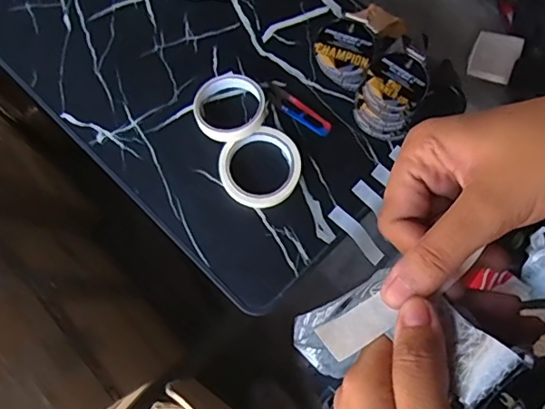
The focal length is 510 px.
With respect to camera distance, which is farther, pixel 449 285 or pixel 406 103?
pixel 406 103

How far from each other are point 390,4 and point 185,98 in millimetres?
648

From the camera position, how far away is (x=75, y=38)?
0.662m

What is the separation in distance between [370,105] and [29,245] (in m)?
0.568

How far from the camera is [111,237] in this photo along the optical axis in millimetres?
1182

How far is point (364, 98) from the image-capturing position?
620mm

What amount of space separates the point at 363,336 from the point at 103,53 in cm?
57.2

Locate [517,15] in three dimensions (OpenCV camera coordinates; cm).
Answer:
(47.4, -36.5, 99.8)

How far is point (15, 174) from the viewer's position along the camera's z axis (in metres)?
0.899

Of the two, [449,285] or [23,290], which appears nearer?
[449,285]

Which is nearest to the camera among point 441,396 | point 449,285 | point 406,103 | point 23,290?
point 441,396

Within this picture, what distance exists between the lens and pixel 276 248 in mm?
611

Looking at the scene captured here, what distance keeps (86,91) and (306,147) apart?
0.937 feet

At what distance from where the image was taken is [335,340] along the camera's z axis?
0.213 m

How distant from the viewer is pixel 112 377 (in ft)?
2.391

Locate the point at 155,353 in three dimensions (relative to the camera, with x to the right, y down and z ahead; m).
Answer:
(-0.222, 0.283, 0.972)

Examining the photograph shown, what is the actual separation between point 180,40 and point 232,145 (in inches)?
6.63

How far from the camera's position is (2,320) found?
57.8 centimetres

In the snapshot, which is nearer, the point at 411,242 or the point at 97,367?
the point at 411,242

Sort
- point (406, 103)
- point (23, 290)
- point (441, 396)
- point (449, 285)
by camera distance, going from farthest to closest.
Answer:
point (23, 290)
point (406, 103)
point (449, 285)
point (441, 396)

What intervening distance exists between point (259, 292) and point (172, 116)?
0.243m

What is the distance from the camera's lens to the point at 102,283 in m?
0.999

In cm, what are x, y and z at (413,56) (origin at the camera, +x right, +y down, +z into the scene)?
(17.0, -17.7, 61.8)
